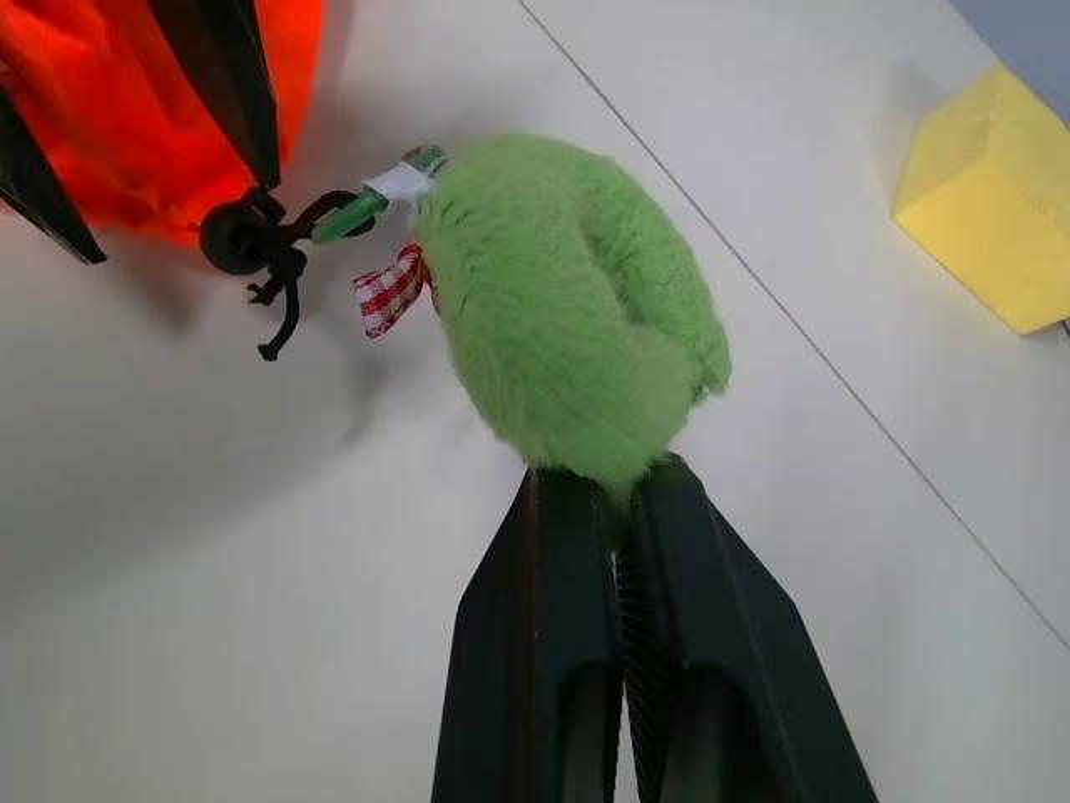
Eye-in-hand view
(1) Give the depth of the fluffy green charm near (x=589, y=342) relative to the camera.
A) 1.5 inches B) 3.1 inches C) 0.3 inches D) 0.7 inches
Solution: B
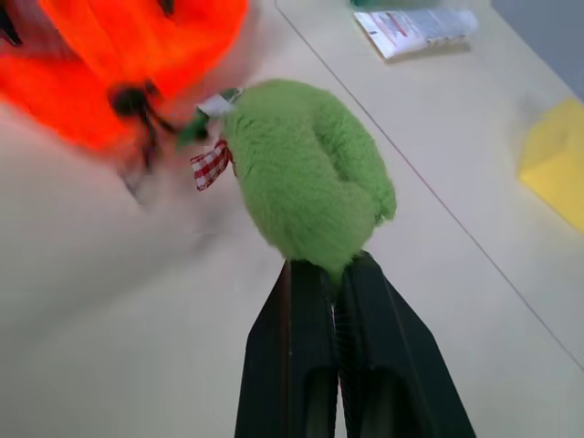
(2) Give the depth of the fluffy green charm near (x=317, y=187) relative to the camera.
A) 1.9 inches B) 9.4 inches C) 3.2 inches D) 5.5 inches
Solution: C
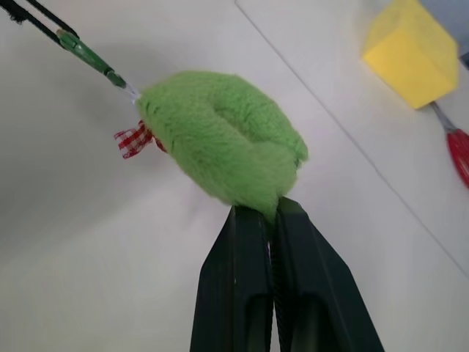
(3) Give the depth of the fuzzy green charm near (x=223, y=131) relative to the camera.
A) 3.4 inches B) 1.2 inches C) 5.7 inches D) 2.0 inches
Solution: A
